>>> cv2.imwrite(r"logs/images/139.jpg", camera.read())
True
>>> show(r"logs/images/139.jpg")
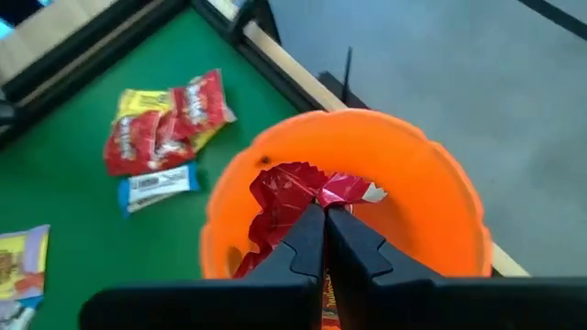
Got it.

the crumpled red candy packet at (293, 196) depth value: 11.6cm
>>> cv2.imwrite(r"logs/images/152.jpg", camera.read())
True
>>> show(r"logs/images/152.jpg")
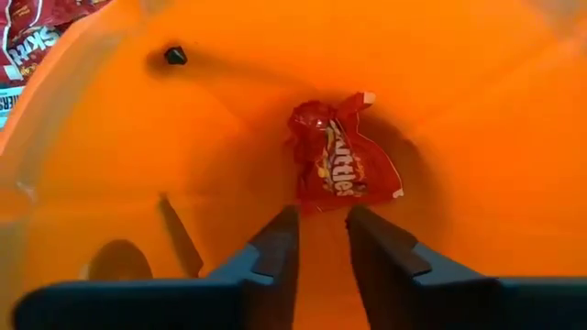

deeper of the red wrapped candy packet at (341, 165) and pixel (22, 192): The red wrapped candy packet at (341, 165)
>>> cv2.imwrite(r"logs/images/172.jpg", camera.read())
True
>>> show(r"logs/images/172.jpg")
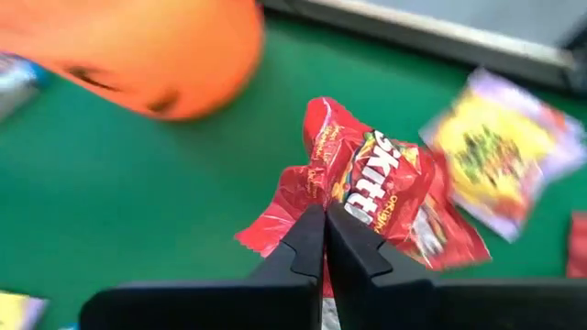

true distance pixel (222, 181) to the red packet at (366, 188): 15.3cm
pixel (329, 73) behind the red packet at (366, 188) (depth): 13.6cm
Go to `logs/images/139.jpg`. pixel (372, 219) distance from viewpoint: 30.1cm
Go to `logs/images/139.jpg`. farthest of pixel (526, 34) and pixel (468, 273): Pixel (526, 34)
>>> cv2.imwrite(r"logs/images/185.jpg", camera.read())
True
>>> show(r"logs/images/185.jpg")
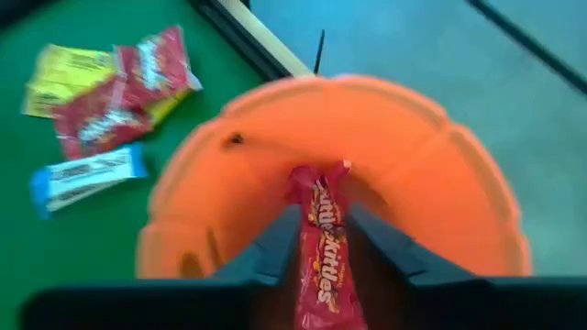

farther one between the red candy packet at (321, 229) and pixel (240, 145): The red candy packet at (321, 229)
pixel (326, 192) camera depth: 24.9cm
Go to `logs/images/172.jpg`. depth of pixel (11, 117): 31.3cm
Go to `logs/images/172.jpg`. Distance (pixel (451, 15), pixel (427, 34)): 3.5cm
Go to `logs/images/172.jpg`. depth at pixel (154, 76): 18.9cm
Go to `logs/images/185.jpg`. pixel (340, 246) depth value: 24.0cm
